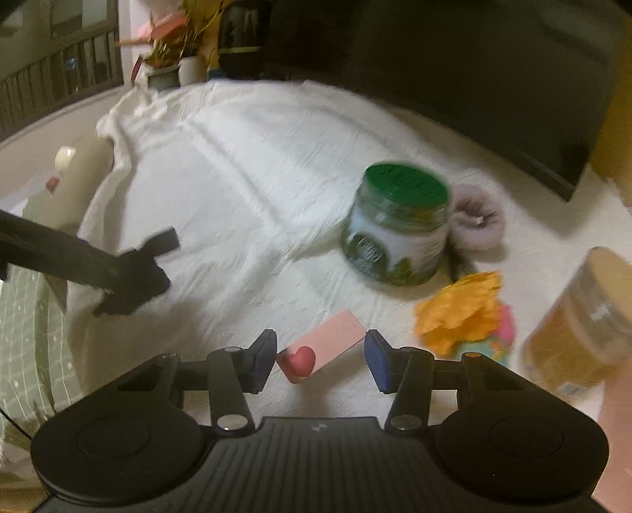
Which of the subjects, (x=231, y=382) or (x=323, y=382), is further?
(x=323, y=382)

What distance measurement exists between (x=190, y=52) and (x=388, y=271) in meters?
1.07

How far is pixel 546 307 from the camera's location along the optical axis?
21.0 centimetres

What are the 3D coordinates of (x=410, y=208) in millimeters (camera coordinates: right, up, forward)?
(60, 38, 179)

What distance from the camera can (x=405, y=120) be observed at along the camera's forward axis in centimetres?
38.9

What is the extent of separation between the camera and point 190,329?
190 mm

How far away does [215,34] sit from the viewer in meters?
0.73

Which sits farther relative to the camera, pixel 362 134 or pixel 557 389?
pixel 362 134

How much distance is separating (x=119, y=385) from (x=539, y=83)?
1.188 feet

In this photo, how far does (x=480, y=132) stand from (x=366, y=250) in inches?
8.44

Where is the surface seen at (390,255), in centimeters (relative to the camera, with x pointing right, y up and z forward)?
(4.9, 0.8, 19.3)

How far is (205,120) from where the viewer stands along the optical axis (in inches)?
19.02

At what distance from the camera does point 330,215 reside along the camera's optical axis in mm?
251

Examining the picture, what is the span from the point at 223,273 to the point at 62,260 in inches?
5.05

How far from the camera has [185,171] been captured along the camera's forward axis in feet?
1.18

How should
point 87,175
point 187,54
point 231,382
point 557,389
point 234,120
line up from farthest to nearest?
point 187,54 > point 234,120 > point 87,175 > point 557,389 > point 231,382

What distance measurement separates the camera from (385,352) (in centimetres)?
9.8

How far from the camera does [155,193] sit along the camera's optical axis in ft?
1.06

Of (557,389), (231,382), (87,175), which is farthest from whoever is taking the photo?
(87,175)

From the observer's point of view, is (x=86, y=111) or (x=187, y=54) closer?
(x=187, y=54)

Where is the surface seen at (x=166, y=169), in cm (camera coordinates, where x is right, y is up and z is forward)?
(-21.4, 14.1, 36.7)

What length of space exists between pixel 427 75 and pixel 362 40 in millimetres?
146

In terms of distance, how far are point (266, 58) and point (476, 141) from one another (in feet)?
2.04
